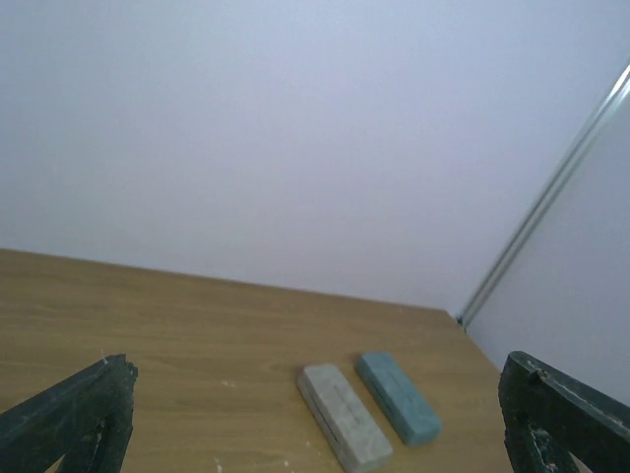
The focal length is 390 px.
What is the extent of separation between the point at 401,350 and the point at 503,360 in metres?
0.334

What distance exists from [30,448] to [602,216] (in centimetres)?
98.6

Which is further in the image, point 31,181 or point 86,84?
point 31,181

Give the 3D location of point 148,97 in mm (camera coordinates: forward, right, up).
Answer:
(544, -235, 204)

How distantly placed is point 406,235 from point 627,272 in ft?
1.403

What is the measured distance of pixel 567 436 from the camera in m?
0.070

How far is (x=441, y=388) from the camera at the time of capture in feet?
2.376

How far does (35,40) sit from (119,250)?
322mm

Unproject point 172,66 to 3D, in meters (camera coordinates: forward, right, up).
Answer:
(0.533, -0.196, 0.242)

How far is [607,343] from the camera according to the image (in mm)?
751

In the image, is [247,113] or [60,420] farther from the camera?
[247,113]

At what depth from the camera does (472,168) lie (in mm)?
799

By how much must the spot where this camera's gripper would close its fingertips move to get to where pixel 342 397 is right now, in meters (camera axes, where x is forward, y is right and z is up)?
(0.465, 0.041, -0.194)

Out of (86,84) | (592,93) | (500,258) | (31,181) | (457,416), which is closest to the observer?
(86,84)

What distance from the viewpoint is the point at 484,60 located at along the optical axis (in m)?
0.675

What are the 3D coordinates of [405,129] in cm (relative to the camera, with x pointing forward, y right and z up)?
(70.0, 16.6, 20.1)

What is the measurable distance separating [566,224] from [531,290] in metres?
0.171

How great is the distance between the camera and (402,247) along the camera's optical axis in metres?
0.858

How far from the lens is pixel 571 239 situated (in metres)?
0.846

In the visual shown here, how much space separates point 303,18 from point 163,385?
0.543 m

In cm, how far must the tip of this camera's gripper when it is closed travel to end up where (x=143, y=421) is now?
44.5

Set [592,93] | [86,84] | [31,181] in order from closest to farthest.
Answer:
[86,84]
[31,181]
[592,93]

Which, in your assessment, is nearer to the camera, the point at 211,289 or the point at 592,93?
the point at 211,289

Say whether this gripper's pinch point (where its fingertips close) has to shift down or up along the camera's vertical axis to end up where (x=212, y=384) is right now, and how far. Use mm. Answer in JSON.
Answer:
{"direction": "down", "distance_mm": 165}

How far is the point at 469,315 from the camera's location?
1.038 m

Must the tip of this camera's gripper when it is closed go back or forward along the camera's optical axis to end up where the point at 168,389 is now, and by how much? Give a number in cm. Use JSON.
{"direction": "forward", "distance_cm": 40.4}

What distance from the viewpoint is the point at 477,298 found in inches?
40.09
